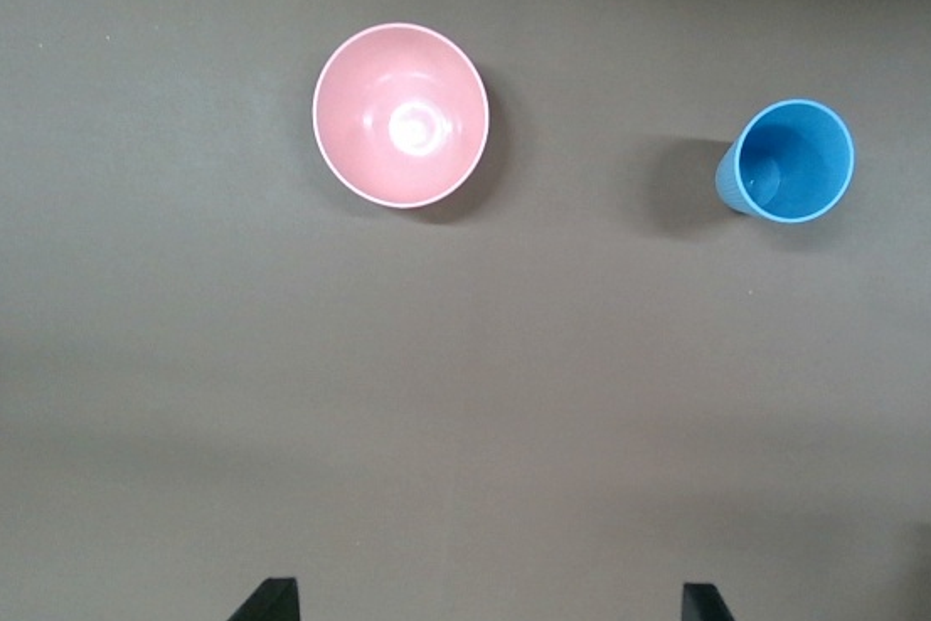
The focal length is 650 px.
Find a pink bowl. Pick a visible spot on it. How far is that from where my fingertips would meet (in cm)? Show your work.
Where the fingertips would meet: pixel (496, 596), depth ≈ 16.4 cm
Pink bowl: pixel (403, 113), depth ≈ 53.6 cm
Ahead = object depth - fingertip depth = 53.6 - 16.4 = 37.2 cm
Right of the fingertips ≈ -10.2 cm
Down from the fingertips ≈ -26.3 cm
Total distance = √(ahead² + right² + down²) = √(37.2² + (-10.2)² + (-26.3)²) = 46.7 cm
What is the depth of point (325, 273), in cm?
56.9
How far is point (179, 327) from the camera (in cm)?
57.8
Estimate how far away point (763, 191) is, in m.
0.555
